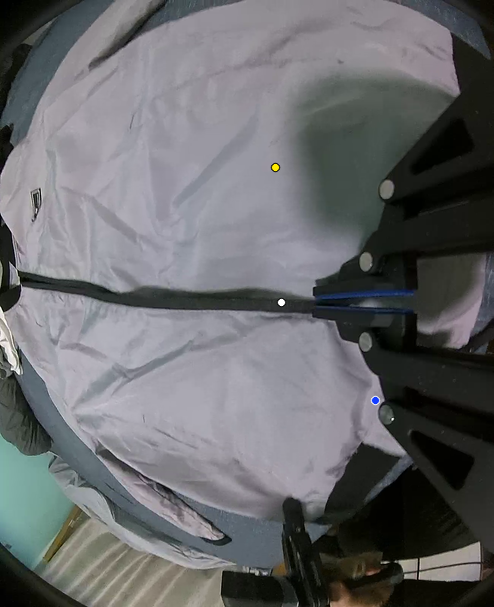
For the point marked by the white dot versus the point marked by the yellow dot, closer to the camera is the point marked by the yellow dot.
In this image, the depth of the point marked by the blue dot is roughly 135mm.
